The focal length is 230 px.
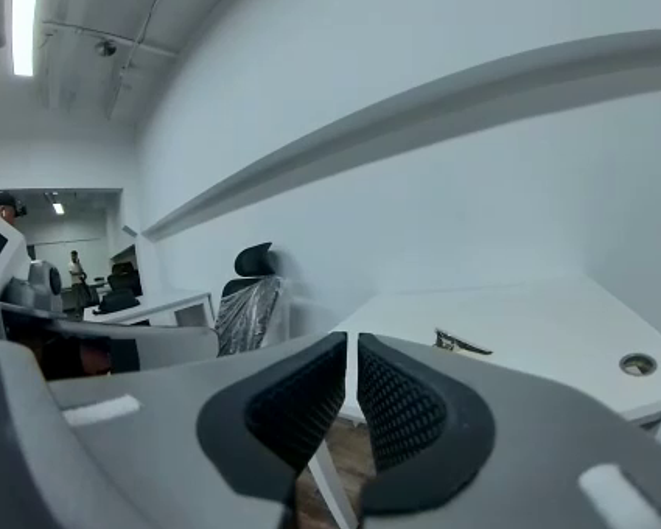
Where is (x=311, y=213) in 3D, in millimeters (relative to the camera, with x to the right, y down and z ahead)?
(-95, -248, 1141)

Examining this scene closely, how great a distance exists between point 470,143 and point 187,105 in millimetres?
2071

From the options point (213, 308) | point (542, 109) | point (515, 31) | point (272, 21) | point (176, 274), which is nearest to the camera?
point (515, 31)

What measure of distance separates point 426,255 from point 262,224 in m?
0.964

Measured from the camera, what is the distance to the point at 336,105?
0.762 meters

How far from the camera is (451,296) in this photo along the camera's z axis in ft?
2.564

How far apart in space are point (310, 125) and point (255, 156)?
0.372 m

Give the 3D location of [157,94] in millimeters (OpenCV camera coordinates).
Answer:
(-2074, -1839, 1960)

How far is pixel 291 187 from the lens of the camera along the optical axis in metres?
1.185

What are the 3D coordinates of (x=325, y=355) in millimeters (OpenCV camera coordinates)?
(-2, 37, 94)

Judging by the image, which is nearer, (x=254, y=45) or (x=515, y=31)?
(x=515, y=31)

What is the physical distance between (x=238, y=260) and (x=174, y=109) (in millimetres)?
1631

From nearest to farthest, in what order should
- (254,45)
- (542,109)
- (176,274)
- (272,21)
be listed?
(542,109) < (272,21) < (254,45) < (176,274)

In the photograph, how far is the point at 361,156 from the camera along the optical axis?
91.7 cm

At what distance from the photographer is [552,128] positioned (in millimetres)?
484

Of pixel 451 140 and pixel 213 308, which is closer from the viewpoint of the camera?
pixel 451 140

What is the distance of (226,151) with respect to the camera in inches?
48.47

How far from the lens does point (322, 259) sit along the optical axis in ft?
3.818

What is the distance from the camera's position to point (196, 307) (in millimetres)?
2163

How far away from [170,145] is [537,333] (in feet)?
8.759

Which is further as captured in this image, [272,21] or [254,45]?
[254,45]

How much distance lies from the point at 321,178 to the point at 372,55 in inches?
22.91

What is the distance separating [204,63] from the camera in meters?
1.291
